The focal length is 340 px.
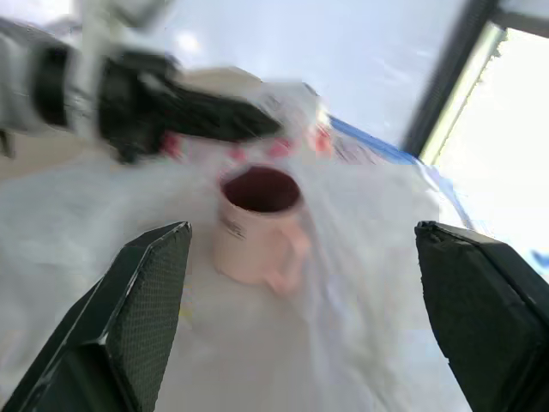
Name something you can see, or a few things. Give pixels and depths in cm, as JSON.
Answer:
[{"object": "pink mug", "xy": [257, 227], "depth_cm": 27.3}]

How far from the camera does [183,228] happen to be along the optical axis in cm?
9.6

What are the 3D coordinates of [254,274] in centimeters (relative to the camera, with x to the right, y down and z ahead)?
(-1.5, 6.4, 31.3)

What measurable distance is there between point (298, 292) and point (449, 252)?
0.247 metres

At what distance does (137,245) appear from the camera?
0.078 metres

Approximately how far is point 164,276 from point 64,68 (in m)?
0.167

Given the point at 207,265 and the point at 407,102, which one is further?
the point at 407,102

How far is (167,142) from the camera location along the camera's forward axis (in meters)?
0.215

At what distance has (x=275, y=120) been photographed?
0.223 meters

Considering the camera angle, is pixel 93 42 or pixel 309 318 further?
pixel 309 318

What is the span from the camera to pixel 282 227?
0.277 m

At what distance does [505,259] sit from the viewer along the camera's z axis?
70 mm

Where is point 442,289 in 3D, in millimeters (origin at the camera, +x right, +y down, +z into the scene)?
(43, 21, 84)

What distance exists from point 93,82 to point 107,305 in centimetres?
16.5

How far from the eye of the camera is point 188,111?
20.2 cm

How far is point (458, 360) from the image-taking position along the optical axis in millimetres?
77

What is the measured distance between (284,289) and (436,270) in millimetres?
241

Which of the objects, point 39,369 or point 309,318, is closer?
point 39,369
